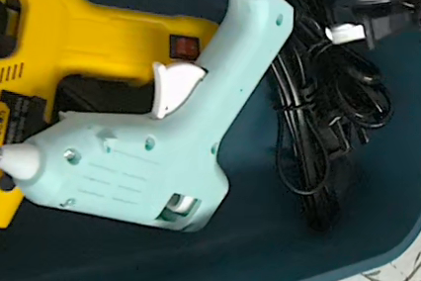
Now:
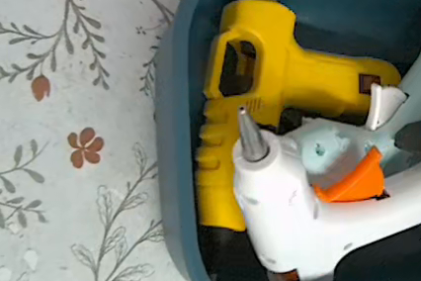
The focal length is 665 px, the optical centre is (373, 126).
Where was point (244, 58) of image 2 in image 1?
[5, 14]
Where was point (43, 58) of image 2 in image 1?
out of view
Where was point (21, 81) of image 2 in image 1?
out of view
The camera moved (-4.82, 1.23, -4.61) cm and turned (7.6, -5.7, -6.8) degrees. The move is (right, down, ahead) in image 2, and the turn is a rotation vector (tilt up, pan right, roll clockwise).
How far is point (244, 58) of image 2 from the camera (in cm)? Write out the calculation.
In image 1: (5, 14)
Lens distortion: small, but non-square pixels can throw off triangulation
Depth ≈ 31.4 cm
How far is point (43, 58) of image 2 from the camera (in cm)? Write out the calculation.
In image 1: out of view, so can't triangulate
Depth ≈ 29.5 cm
